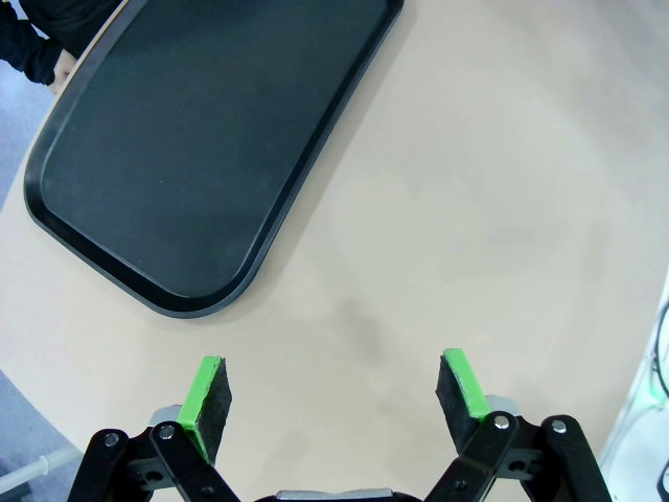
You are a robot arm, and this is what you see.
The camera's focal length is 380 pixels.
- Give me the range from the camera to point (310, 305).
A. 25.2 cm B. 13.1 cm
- A
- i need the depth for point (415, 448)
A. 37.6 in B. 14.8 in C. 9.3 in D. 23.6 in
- C
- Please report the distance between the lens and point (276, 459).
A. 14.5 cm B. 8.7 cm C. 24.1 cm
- C
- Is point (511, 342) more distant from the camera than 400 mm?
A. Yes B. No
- B
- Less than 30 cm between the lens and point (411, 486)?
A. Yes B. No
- A
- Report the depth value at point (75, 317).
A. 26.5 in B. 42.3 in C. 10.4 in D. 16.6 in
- C
